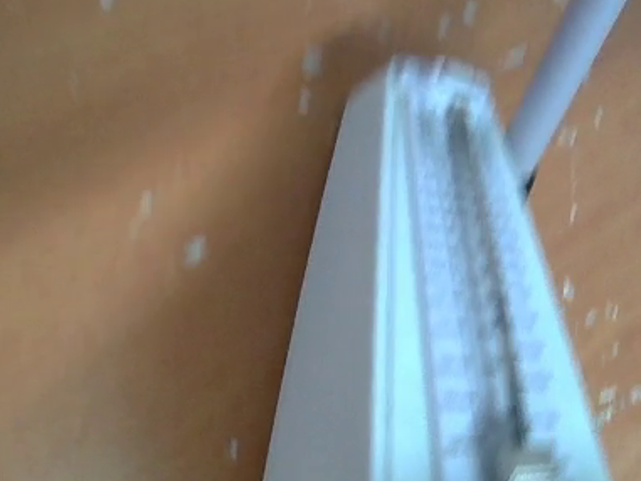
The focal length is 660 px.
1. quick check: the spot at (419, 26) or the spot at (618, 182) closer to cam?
spot at (419, 26)
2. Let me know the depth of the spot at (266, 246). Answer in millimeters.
199
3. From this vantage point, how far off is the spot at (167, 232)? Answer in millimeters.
186
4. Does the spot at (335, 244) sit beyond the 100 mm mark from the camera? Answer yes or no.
yes
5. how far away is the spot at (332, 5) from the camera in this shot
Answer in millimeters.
208
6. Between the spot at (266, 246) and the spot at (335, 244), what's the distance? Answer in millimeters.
26
